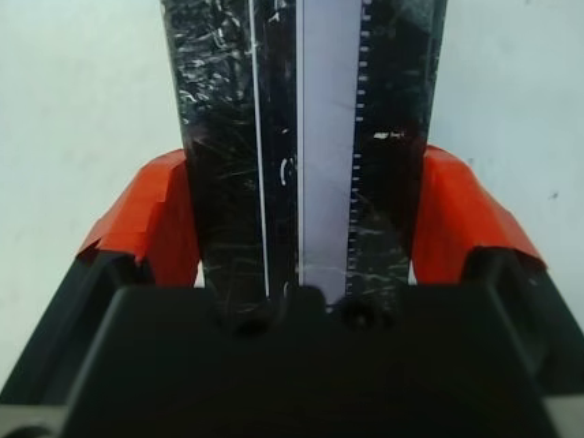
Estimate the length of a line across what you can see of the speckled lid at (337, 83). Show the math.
Physical size: about 6.1 cm
Endpoints: (175, 80), (433, 85)
Size in the image = sqrt((433 - 175)^2 + (85 - 80)^2) = 258 px
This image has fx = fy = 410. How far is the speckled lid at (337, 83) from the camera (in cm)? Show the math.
Depth = focal length * physical size / size in the image = 410 * 6.1 / 258 = 9.7 cm
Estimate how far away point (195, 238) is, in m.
0.113
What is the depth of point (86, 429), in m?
0.044
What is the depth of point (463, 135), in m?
0.181
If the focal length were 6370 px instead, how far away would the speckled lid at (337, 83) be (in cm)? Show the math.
Depth = focal length * physical size / size in the image = 6370 * 6.1 / 258 = 150.6 cm
